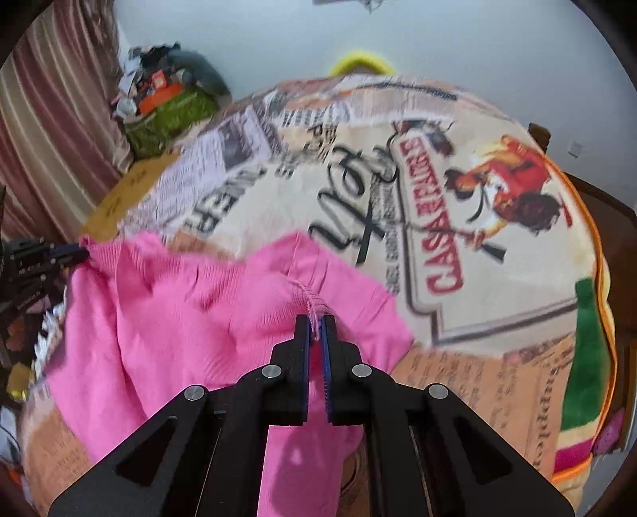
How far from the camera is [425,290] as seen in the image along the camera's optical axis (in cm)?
21.6

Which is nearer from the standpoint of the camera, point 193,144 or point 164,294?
point 164,294

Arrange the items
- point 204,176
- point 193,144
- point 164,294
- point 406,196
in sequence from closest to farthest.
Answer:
point 164,294, point 406,196, point 204,176, point 193,144

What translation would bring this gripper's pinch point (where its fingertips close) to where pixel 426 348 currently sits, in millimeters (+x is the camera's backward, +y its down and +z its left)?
(-53, 35, -96)

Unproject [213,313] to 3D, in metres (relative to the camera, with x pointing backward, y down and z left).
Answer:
(-0.169, 0.036, 0.072)

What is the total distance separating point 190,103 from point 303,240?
1550 mm

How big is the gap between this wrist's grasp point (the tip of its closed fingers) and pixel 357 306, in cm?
9.6

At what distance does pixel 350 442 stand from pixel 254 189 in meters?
0.262

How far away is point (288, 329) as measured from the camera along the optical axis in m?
0.145

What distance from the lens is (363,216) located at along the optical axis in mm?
277

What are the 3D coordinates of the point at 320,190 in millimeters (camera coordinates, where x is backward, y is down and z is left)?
(-284, -88, -11)

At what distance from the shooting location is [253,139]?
0.477 metres

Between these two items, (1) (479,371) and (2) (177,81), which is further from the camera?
(2) (177,81)

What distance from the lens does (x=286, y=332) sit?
0.476 feet

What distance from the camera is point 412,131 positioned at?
322 mm

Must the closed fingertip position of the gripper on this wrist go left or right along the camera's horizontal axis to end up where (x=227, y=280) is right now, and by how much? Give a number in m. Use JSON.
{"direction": "left", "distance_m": 0.067}

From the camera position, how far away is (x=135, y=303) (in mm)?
179

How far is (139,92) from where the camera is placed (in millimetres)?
1059

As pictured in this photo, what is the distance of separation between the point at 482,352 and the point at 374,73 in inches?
50.95

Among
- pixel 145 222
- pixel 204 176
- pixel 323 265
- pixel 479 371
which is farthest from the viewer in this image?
pixel 204 176

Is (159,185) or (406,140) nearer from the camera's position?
(406,140)

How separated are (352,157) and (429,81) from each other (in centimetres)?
29.5

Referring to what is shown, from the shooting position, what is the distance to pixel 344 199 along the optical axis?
283 millimetres

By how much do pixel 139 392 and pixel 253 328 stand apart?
11.7cm

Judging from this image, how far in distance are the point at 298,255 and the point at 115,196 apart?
81.6cm

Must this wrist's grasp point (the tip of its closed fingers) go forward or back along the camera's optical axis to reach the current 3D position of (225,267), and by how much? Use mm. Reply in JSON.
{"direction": "forward", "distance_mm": 66}

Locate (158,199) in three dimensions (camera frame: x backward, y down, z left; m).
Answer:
(-0.459, -0.144, 0.339)
